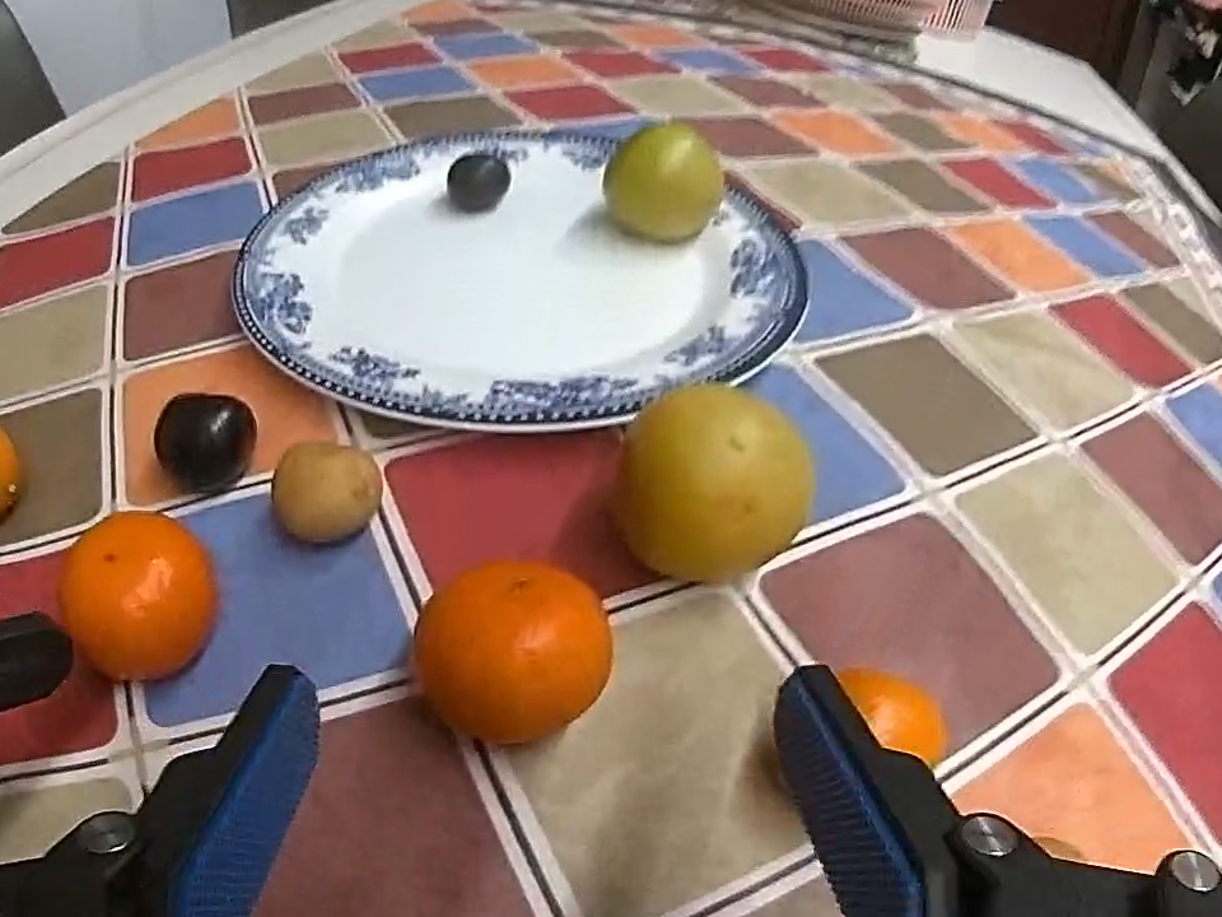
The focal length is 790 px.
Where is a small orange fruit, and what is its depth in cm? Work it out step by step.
Location: (517, 639)
Opposite edges: (413, 652), (611, 652)
Size in the image = 611 − 413 = 198 px
Actual size ≈ 4.0 cm
Distance from the camera = focal length × actual size / size in the image = 790 × 4.0 / 198 = 16.0 cm
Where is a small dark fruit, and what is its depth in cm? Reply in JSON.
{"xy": [205, 438], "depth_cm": 20.1}
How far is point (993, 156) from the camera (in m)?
0.456
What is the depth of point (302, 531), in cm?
19.1
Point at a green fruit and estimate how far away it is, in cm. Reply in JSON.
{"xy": [665, 185], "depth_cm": 29.0}
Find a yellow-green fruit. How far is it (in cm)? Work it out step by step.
Location: (714, 473)
Opposite edges: (700, 581), (730, 387)
Size in the image = √((730 − 700)² + (581 − 387)²) = 196 px
Actual size ≈ 4.5 cm
Distance from the camera = focal length × actual size / size in the image = 790 × 4.5 / 196 = 18.1 cm
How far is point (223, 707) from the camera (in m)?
0.166
